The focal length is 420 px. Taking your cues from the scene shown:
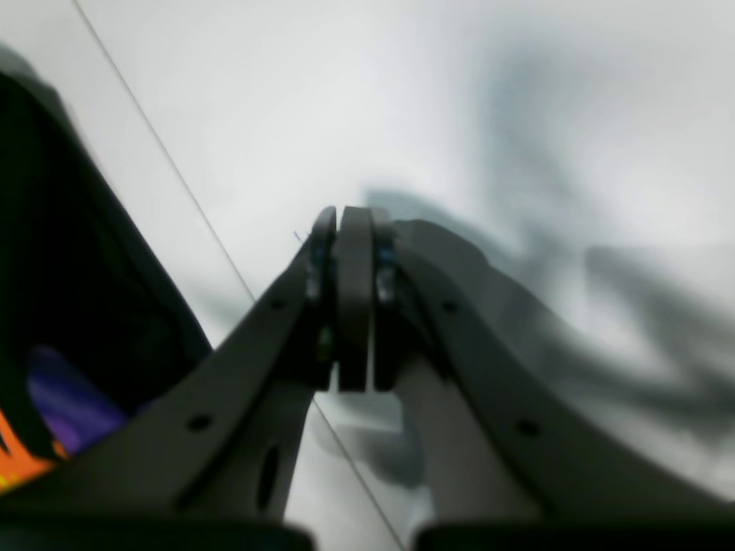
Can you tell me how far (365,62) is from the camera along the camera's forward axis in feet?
0.391

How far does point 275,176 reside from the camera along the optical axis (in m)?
0.138

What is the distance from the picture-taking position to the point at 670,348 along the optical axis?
0.106m

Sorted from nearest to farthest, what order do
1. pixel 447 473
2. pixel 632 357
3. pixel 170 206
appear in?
pixel 447 473
pixel 632 357
pixel 170 206

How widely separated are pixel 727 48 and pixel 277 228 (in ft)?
0.406

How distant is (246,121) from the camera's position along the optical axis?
138 mm

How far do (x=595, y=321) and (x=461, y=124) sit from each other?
0.207 ft

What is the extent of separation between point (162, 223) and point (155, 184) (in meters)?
0.015

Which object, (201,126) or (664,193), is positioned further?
(201,126)

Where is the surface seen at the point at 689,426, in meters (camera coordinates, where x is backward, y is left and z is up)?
(-0.108, -0.083, -0.039)

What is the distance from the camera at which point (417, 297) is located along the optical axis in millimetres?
87

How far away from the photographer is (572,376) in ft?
0.382

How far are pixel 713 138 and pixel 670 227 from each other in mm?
21

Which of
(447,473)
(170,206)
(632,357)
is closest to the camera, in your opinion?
(447,473)

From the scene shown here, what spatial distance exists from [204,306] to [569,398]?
0.416 ft

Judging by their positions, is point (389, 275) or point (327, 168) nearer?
point (389, 275)

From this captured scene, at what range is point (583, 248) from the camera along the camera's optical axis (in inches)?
4.27

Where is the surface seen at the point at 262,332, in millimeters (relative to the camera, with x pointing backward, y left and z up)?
(-77, 19, -10)

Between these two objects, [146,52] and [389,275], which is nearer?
[389,275]

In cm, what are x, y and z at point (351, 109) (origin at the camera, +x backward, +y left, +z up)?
(-12.4, 0.5, 4.9)

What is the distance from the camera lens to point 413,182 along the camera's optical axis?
0.398ft

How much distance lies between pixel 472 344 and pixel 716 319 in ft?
0.232

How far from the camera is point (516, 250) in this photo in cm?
11.5
